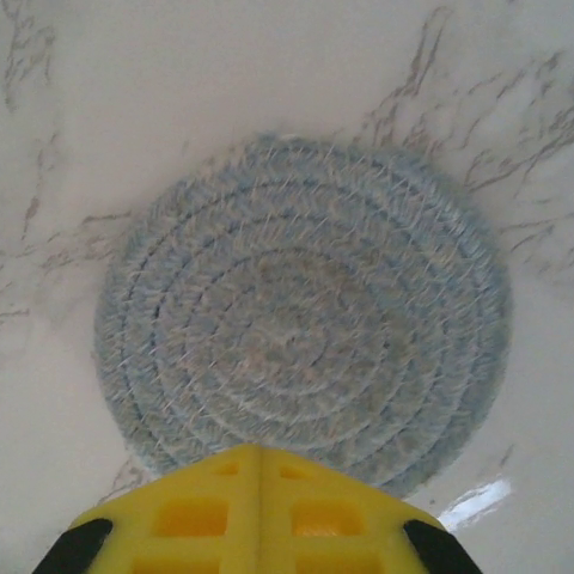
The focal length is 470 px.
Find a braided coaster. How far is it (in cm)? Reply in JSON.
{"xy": [306, 301], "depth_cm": 12.3}
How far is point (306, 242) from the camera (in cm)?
12.1
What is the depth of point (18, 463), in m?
0.135
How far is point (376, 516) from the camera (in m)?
0.065
